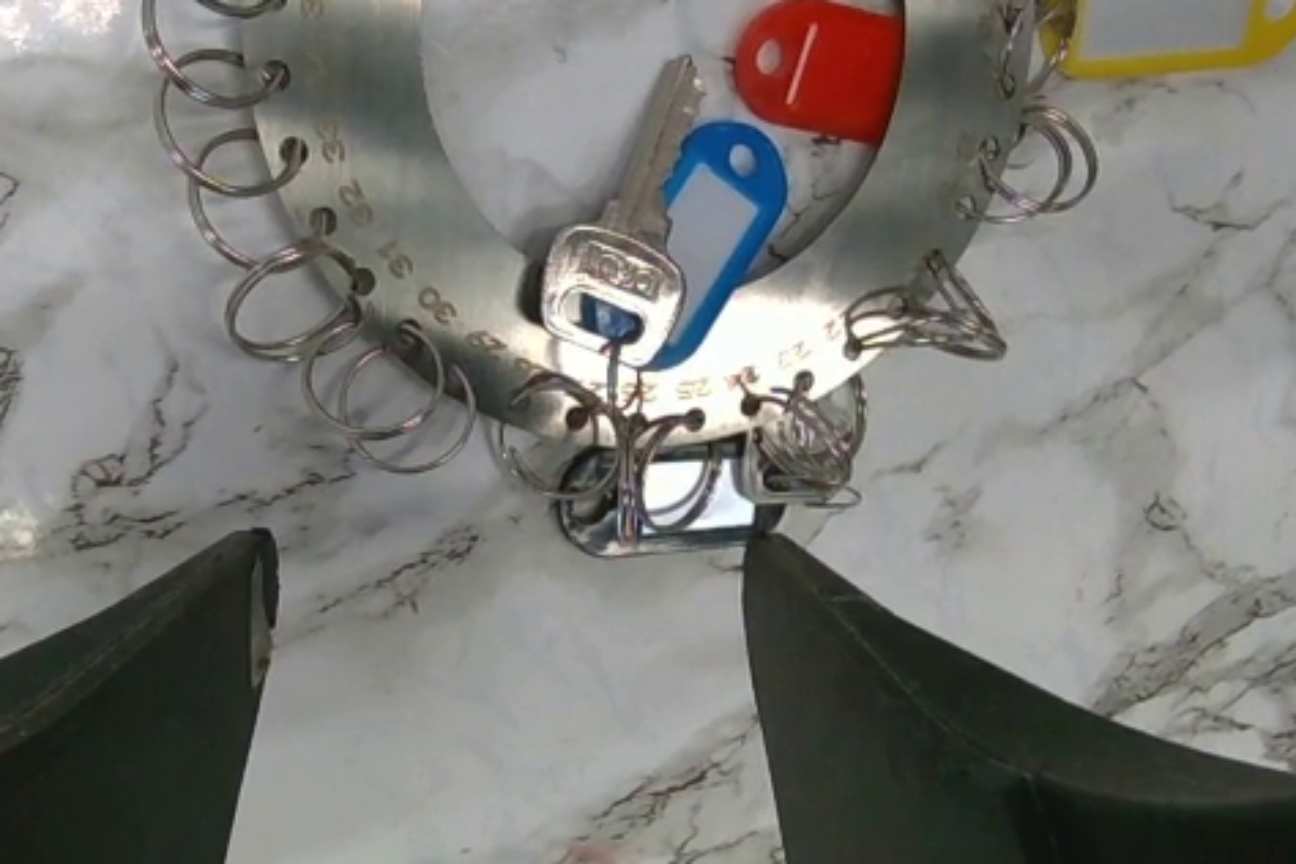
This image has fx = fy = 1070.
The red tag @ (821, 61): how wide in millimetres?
about 22 millimeters
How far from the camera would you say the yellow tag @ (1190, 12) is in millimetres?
about 202 millimeters
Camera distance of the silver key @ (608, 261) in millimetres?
about 186 millimeters
